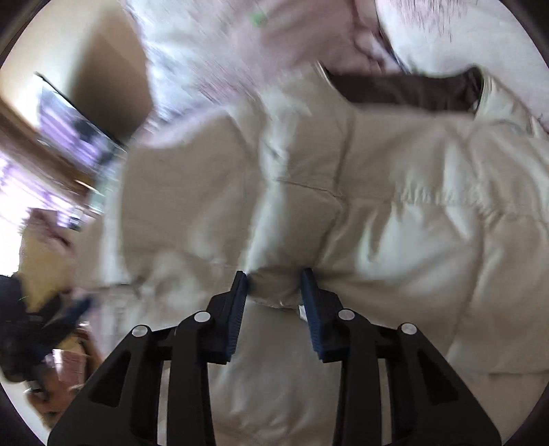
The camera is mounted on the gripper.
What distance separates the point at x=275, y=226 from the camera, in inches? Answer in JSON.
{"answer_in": 4.6}
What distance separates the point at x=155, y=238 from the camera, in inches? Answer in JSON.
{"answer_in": 7.0}
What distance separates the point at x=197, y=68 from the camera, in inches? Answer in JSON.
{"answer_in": 9.8}
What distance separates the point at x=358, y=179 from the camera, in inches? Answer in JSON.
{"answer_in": 5.6}
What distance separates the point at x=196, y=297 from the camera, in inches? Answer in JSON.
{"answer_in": 5.6}
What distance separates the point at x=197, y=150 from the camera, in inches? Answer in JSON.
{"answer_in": 9.0}
